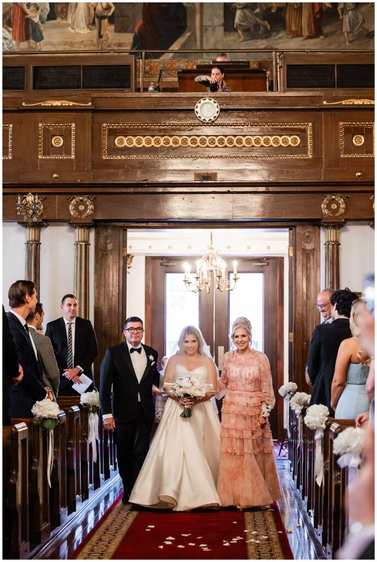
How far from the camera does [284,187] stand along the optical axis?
28.6 feet

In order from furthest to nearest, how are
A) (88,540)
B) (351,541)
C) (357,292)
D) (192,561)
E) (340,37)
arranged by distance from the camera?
1. (340,37)
2. (357,292)
3. (88,540)
4. (192,561)
5. (351,541)

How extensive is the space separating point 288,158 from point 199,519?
16.0 ft

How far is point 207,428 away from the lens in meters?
6.86

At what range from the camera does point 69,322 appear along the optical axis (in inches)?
315

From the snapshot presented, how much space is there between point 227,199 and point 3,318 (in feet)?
16.7

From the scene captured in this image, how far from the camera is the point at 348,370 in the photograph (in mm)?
5062

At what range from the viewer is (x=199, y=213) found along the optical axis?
8.79 m

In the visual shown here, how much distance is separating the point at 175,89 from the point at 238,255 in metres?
3.43

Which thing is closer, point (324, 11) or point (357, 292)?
point (357, 292)

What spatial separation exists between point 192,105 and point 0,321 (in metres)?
5.46

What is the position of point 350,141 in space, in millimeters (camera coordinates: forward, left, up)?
(8750, -2171, 1869)

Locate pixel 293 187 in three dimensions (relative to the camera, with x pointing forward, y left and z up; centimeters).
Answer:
(869, -139, 125)

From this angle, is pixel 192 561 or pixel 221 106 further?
pixel 221 106

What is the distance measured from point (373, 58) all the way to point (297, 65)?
42.2 inches

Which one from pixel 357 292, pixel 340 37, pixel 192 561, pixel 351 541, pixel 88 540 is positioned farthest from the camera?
pixel 340 37

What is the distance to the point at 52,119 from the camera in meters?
8.82

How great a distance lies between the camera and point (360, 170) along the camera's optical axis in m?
8.68

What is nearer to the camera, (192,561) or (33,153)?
(192,561)

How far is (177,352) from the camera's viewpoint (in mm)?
6895

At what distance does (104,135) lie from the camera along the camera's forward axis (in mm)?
8805

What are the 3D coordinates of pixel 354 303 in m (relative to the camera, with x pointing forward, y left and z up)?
(4.74, -1.20, -0.17)

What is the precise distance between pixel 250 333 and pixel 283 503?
5.75 feet
